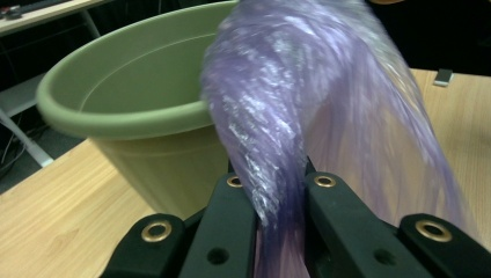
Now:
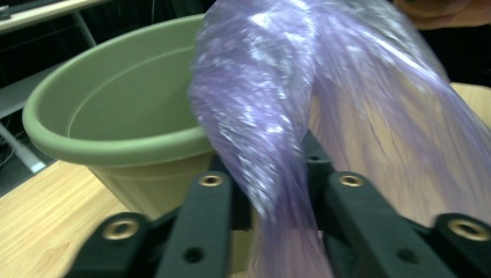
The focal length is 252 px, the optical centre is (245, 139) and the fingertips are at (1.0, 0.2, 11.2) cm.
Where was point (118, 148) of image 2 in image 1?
[128, 120]
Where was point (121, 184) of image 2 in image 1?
[130, 162]
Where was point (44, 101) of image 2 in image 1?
[58, 81]
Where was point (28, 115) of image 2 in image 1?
[42, 93]
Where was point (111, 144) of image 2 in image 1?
[122, 116]
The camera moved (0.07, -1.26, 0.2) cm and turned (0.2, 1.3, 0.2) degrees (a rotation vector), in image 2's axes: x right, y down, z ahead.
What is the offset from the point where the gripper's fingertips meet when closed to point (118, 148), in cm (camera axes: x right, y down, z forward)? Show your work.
Same point in image 1: (128, 120)
Lens distortion: small
Corrected for the turn = (128, 120) rotated by (-0.2, -1.3, -0.2) degrees = (121, 121)
Disparity in y = 121 - 148 = -27 px
Pixels from centre = 121 - 139 = -18 px
Depth = (focal length · move down - pixels from centre · move ahead) / disparity = (252 · (-1.26) - (-18) · 0.2) / (-27) = (-317.52 - (-3.6)) / (-27) = -313.92 / (-27) = 11.6 cm
Right of the camera = (x - centre x) · depth / focal length = (118 - 245) · 11.6 / 252 = -5.8 cm
Down from the camera = (y - centre y) · depth / focal length = (148 - 139) · 11.6 / 252 = 0.4 cm
Offset = (right, down, depth) - fingertips = (-5.8, 0.4, 11.6) - (1.0, 0.2, 11.2) = (-6.8, 0.2, 0.4) cm
Would the fingertips close on that exact spot? no
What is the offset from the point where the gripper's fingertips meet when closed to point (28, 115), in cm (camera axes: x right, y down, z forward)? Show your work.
Same point in image 1: (42, 93)
Lens distortion: small
Corrected for the turn = (42, 93) rotated by (-0.2, -1.3, -0.2) degrees = (32, 94)
Disparity in y = 94 - 115 = -21 px
Pixels from centre = 94 - 139 = -45 px
Depth = (focal length · move down - pixels from centre · move ahead) / disparity = (252 · (-1.26) - (-45) · 0.2) / (-21) = (-317.52 - (-9)) / (-21) = -308.52 / (-21) = 14.7 cm
Right of the camera = (x - centre x) · depth / focal length = (28 - 245) · 14.7 / 252 = -12.7 cm
Down from the camera = (y - centre y) · depth / focal length = (115 - 139) · 14.7 / 252 = -1.4 cm
Offset = (right, down, depth) - fingertips = (-12.7, -1.4, 14.7) - (1.0, 0.2, 11.2) = (-13.7, -1.6, 3.5) cm
Would the fingertips close on that exact spot? no
